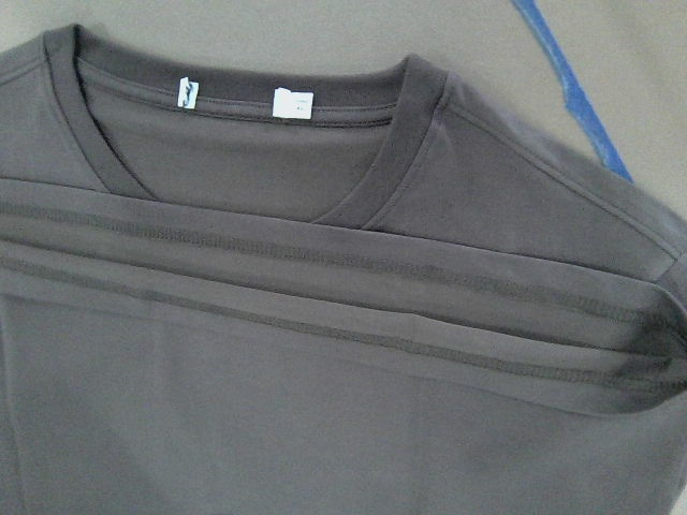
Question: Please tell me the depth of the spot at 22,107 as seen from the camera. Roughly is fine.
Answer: 27 cm

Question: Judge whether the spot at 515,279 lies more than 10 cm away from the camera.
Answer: yes

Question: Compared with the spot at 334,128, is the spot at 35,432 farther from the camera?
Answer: yes

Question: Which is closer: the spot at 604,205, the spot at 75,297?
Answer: the spot at 604,205

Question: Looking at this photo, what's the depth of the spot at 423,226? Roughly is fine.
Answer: 25 cm

